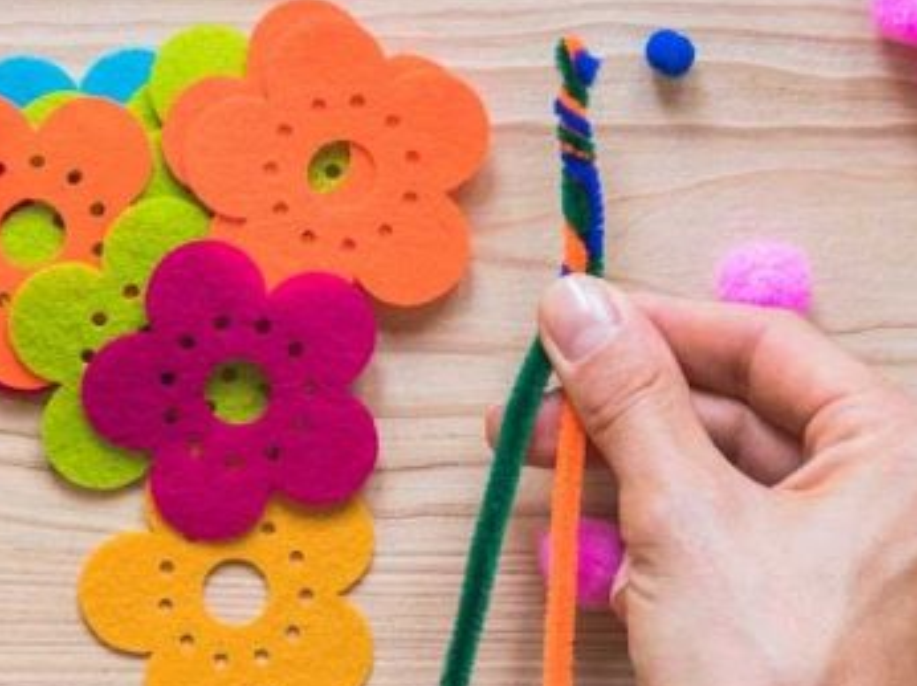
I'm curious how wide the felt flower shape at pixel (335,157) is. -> 6.6 centimetres.
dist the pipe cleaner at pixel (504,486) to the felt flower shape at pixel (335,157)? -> 8.3 centimetres.
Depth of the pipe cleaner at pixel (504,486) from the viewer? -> 70.2 centimetres.
